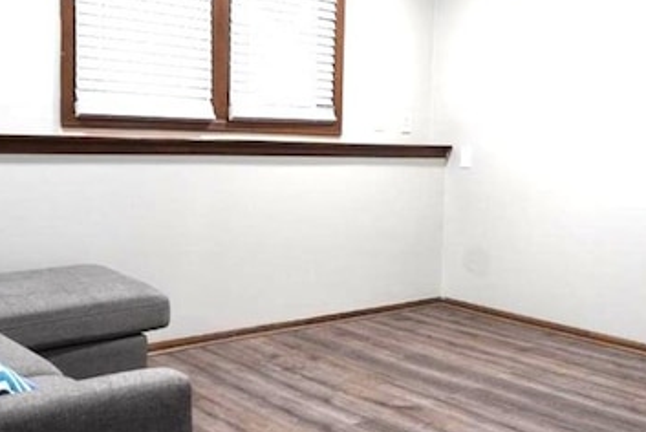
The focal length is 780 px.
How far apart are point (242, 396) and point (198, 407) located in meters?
0.21

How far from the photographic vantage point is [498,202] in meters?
4.88

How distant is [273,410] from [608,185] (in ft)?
7.56

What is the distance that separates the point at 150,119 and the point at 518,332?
7.89 feet

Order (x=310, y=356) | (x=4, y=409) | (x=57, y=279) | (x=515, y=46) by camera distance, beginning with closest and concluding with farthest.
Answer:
(x=4, y=409), (x=57, y=279), (x=310, y=356), (x=515, y=46)

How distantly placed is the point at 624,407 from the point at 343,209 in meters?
2.09

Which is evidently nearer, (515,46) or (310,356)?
(310,356)

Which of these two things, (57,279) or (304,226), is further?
(304,226)

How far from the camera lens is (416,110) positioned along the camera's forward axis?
5.22 m

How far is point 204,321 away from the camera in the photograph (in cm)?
422

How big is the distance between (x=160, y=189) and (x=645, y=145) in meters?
2.57

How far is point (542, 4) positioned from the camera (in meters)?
4.55

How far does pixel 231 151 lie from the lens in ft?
13.8

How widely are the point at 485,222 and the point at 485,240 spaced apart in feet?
0.39

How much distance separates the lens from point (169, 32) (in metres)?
4.02

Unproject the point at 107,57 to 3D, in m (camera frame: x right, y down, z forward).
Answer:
(-1.04, -0.77, 3.85)

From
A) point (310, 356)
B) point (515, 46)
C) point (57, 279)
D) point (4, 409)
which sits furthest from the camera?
point (515, 46)

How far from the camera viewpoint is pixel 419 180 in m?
5.13

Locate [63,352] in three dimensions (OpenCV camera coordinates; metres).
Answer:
(-0.97, 0.51, 2.97)

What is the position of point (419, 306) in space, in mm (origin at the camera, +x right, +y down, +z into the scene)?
(656, 610, 5202)

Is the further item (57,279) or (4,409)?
(57,279)

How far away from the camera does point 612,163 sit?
424 cm

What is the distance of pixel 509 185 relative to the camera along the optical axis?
480 cm
